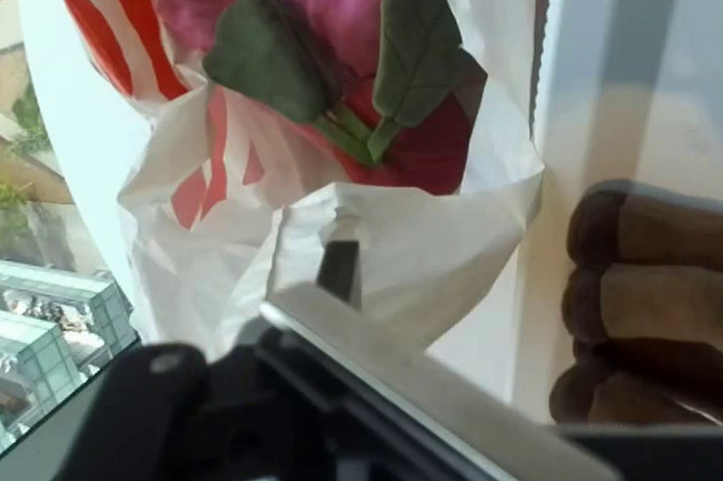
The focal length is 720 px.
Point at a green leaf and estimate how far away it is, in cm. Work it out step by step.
Position in the image: (422, 66)
Endpoints: (379, 59), (469, 68)
Size in the image = sqrt((469 - 379)^2 + (68 - 59)^2) = 90 px
Real size: about 4.2 cm
Depth = focal length * real size / size in the image = 720 * 4.2 / 90 = 33.6 cm
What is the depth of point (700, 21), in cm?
24.5
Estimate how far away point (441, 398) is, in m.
0.091
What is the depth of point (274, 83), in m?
0.363
